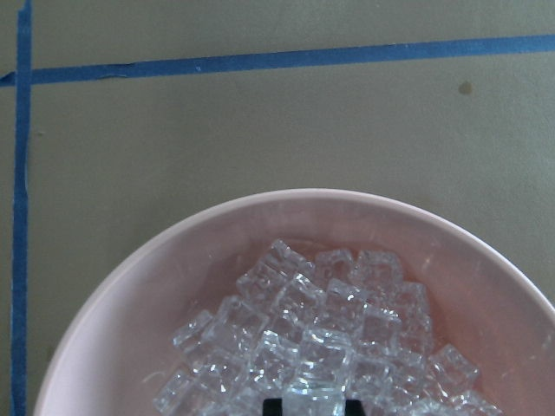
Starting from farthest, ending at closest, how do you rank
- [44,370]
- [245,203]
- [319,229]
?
[44,370]
[319,229]
[245,203]

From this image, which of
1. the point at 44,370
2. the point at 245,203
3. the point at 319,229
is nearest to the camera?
the point at 245,203

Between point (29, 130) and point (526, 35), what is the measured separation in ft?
1.039

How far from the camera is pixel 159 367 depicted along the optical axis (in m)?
0.201

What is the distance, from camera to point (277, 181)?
24.5cm

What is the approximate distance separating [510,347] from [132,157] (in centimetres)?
22.4

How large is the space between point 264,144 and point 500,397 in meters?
0.178

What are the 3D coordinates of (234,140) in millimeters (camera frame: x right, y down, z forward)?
(-27, -41, 249)

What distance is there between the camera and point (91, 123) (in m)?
0.254

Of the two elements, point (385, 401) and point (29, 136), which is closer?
point (385, 401)

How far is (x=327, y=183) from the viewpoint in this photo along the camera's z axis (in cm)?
24.4

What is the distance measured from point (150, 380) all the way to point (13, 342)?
11.0 centimetres

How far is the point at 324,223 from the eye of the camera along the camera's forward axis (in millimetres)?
166

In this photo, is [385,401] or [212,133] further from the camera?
[212,133]

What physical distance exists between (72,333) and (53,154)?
152 millimetres

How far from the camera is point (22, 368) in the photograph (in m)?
0.244

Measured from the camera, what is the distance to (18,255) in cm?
25.0

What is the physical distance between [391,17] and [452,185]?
11.1 cm

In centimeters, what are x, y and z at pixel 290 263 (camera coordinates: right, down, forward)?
(0.6, 2.8, 19.8)

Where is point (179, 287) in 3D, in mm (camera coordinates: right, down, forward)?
(-45, 37, 182)

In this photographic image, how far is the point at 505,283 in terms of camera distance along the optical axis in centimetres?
14.2

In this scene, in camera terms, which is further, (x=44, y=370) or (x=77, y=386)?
(x=44, y=370)

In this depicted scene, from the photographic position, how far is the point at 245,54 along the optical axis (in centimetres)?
25.2
